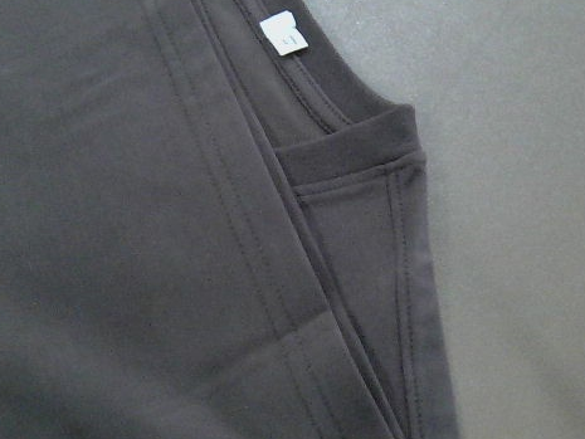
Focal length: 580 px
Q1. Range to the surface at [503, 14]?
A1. 22.9 cm

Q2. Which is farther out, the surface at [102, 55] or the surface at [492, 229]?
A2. the surface at [102, 55]

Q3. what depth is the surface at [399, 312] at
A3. 19.5 cm

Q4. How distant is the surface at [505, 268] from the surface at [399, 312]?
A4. 3.9 cm

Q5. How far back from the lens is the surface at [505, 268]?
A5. 19.7 cm

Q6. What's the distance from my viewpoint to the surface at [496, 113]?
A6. 21.5 cm

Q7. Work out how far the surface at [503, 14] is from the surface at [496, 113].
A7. 4.3 cm

